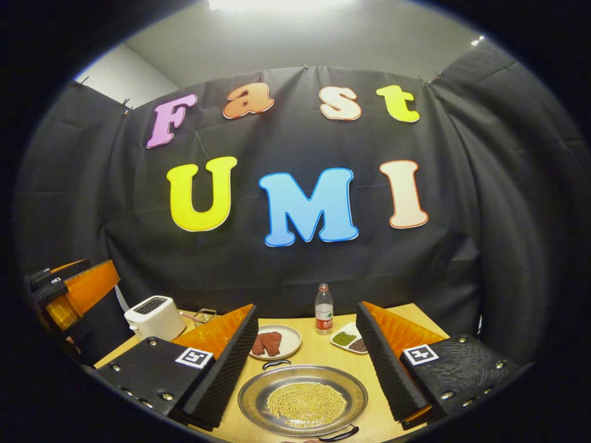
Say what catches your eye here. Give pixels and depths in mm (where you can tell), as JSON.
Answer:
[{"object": "white toaster", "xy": [154, 317], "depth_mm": 432}, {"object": "water bottle", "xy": [324, 309]}, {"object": "wire rack", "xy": [204, 317]}, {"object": "wooden table", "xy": [318, 357], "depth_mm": 471}, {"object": "shallow steel pot", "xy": [303, 400]}]

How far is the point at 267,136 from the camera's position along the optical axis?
30.65 inches

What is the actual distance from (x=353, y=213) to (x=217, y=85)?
111.5 centimetres

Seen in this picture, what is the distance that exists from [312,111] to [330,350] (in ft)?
3.620

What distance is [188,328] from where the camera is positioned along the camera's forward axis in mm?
592

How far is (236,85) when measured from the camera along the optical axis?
2.690 feet

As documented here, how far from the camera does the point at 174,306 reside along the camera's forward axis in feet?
1.818

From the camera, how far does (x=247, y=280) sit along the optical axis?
74.0 cm

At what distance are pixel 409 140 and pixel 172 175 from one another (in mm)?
1090

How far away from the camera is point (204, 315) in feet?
2.246

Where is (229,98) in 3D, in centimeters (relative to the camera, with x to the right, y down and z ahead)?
(-35.5, -73.4, 80.8)

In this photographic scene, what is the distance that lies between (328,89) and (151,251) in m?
1.253

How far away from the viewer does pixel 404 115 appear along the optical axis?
0.778m

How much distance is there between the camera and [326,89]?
0.830 metres

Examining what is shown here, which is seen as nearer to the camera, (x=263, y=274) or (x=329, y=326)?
(x=329, y=326)

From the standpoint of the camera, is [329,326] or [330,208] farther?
[330,208]

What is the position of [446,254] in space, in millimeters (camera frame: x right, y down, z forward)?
(644, 157, 657)
